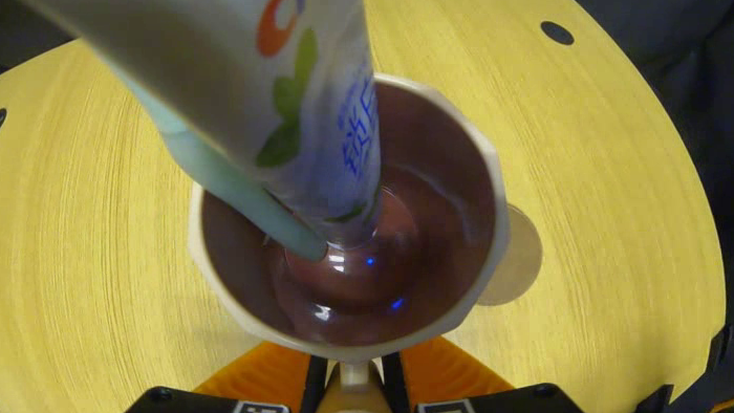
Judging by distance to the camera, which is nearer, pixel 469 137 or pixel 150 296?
pixel 469 137

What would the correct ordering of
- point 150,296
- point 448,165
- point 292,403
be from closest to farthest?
1. point 292,403
2. point 448,165
3. point 150,296

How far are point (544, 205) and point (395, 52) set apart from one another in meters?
0.22

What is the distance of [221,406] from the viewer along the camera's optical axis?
7.0 centimetres

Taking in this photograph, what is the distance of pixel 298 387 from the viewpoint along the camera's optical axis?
3.44 inches

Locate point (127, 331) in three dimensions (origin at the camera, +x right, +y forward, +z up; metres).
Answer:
(-0.219, 0.232, -0.138)

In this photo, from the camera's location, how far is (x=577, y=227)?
0.884 ft

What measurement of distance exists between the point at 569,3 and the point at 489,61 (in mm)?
244

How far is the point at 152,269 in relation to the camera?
246 mm

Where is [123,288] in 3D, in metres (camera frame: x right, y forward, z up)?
(-0.221, 0.239, -0.091)

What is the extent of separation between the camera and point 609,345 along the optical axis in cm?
22.4

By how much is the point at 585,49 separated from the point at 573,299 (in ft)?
1.12

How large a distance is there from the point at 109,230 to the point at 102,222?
0.044 ft

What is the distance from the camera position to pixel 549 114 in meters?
0.29

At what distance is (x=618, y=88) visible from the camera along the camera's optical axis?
31.0 cm

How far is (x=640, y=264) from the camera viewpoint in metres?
0.26

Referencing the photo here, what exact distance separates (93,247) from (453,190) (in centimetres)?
32.6

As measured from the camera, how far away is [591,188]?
0.28 m

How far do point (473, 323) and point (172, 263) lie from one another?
0.817 ft

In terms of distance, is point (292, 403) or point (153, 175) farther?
point (153, 175)

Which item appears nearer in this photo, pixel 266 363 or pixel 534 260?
pixel 266 363

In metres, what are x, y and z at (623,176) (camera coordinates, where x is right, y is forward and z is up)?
(0.283, 0.289, 0.030)

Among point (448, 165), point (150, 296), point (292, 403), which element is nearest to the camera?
point (292, 403)
